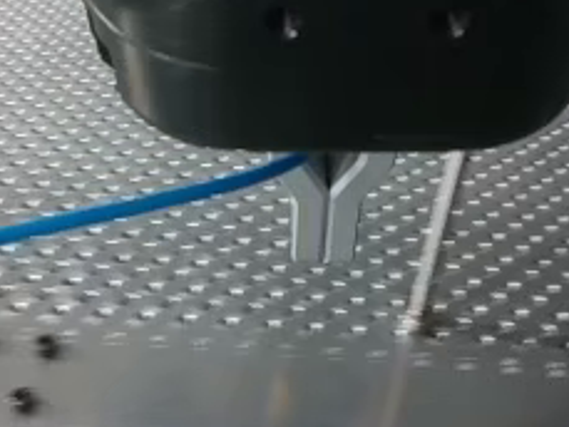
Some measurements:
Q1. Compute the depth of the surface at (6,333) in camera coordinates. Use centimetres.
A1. 33.9

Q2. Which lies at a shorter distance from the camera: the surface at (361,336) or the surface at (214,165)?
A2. surface at (361,336)

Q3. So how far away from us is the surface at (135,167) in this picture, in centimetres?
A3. 45.5

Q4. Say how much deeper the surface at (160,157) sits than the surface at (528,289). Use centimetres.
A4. 7.9

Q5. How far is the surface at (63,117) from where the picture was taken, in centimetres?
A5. 49.7

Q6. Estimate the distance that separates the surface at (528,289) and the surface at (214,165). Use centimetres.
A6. 19.4

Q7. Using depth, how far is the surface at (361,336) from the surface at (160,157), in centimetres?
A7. 18.5

